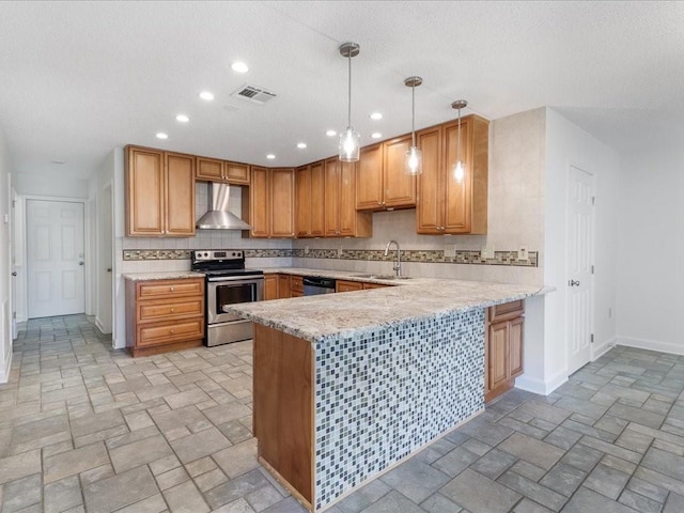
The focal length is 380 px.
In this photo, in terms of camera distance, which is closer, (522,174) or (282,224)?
(522,174)

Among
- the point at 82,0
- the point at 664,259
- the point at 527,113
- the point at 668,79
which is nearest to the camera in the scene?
the point at 82,0

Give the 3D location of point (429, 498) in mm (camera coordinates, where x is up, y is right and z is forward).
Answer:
(-1177, 424, 1842)

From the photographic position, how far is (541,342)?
3.14 metres

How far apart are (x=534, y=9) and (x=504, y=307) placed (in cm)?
196

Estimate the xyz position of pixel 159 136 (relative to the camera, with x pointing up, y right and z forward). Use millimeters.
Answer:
(1254, -1901, 3951)

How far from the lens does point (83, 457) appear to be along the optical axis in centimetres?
221

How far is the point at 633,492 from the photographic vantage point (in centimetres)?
190

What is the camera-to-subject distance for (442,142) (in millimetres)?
3568

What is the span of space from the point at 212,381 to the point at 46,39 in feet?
8.94

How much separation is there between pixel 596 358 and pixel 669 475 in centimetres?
229

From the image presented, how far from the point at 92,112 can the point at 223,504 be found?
3.20 m

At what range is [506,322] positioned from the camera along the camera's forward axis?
296 centimetres

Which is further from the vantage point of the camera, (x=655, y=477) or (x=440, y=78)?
(x=440, y=78)

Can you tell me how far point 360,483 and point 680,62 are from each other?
3.07m

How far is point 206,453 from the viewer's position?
2250 mm

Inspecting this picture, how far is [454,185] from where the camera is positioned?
348 centimetres

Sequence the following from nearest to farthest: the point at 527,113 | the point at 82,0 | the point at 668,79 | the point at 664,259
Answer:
the point at 82,0
the point at 668,79
the point at 527,113
the point at 664,259

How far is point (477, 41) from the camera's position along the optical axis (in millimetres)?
2088

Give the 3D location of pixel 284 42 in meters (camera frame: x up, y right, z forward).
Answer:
(1.19, -0.32, 2.11)

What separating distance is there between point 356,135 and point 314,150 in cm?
244

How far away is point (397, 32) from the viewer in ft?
6.57

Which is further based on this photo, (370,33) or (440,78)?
(440,78)
